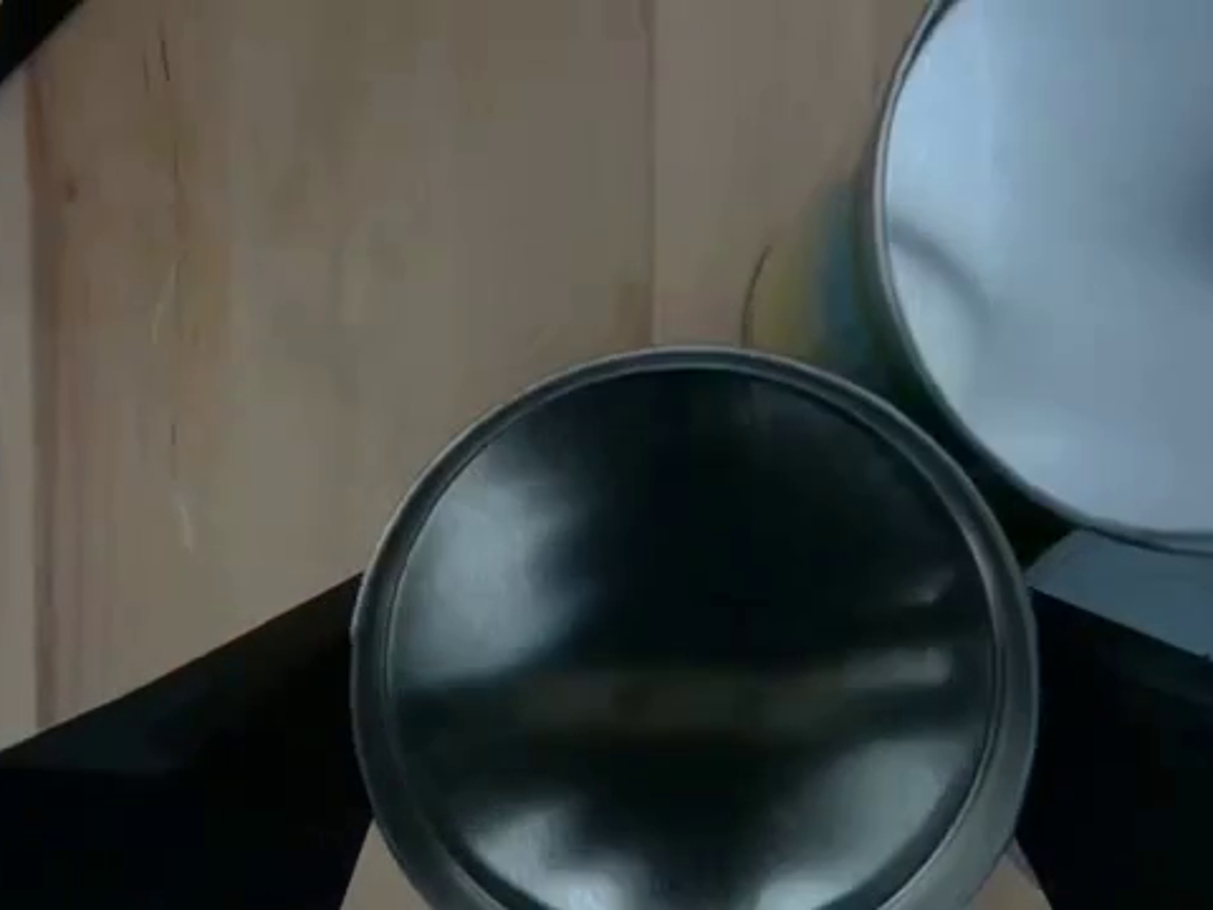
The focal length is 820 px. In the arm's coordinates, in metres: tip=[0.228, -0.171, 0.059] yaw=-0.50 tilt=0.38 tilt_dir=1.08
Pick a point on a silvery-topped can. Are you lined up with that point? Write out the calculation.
Silvery-topped can: at (698, 630)
Spot straight below the gripper: (690, 606)
Gap right in the image ≈ -0.002 m
Gap up in the image ≈ 0.001 m
Image right, in the arm's axes = (cos(yaw), sin(yaw)) = (cos(-0.50), sin(-0.50)) = (0.878, -0.479)
Image up, in the arm's axes = (-sin(yaw), cos(yaw)) = (0.479, 0.878)
Move = gap right × image right + gap up × image up = -0.002 × (0.878, -0.479) + 0.001 × (0.479, 0.878) = (-0.001, 0.002) m
New position = tip + move = (0.228, -0.171) + (-0.001, 0.002) = (0.227, -0.169) m
Distance to move = √((-0.001)² + 0.002²) = 0.002 m
Lined up (within 0.02 m)? 0.002 < 0.02, so yes
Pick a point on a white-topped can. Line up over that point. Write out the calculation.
White-topped can: at (1166, 254)
Spot straight below the gripper: (690, 606)
Gap right in the image ≈ 0.042 m
Gap up in the image ≈ 0.036 m
Image right, in the arm's axes = (cos(yaw), sin(yaw)) = (cos(-0.50), sin(-0.50)) = (0.878, -0.479)
Image up, in the arm's axes = (-sin(yaw), cos(yaw)) = (0.479, 0.878)
Move = gap right × image right + gap up × image up = 0.042 × (0.878, -0.479) + 0.036 × (0.479, 0.878) = (0.054, 0.011) m
New position = tip + move = (0.228, -0.171) + (0.054, 0.011) = (0.282, -0.160) m
Distance to move = √(0.054² + 0.011²) = 0.055 m
Lined up before the move (within 0.02 m)? 0.055 ≥ 0.02, so no
